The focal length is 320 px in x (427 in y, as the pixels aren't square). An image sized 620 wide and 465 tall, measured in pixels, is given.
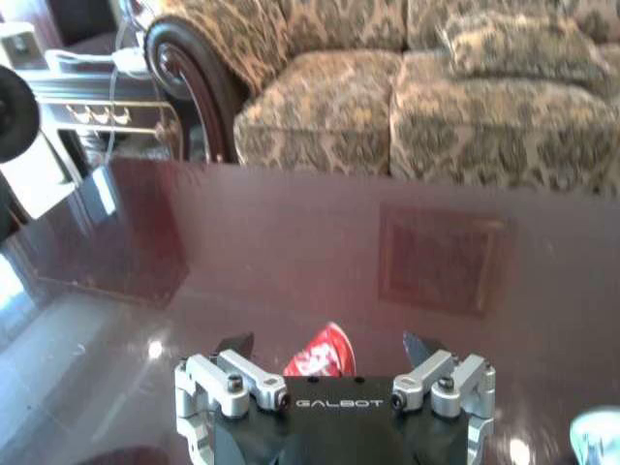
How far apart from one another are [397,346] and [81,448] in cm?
35.0

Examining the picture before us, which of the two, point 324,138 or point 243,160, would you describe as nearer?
point 324,138

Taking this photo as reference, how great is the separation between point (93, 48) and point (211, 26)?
948 mm

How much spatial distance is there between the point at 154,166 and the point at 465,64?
2.969ft

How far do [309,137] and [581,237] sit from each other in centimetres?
72.0

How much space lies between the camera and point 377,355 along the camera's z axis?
1.192 ft

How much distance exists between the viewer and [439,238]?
482 millimetres

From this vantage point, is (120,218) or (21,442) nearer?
(21,442)

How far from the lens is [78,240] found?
0.563 metres

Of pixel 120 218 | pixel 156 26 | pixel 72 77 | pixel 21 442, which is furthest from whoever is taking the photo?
pixel 72 77

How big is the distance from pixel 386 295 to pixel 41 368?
44.4 centimetres

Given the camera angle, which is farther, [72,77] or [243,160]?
[72,77]

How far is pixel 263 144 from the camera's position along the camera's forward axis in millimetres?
1066

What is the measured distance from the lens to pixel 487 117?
0.845 metres

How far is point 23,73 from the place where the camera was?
1.454 meters

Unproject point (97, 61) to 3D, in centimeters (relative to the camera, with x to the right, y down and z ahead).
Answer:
(-97.7, -59.7, 142.3)

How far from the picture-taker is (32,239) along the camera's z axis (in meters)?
0.574

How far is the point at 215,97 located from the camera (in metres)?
1.100

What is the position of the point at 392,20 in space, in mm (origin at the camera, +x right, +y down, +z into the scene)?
(340, -685, 1327)

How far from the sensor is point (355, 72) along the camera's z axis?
1.169 m

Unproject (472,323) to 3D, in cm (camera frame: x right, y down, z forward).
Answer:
(19.3, 7.8, 37.8)

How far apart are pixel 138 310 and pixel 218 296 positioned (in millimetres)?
114

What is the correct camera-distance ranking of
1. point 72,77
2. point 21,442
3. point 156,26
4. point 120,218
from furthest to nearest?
point 72,77 → point 156,26 → point 120,218 → point 21,442
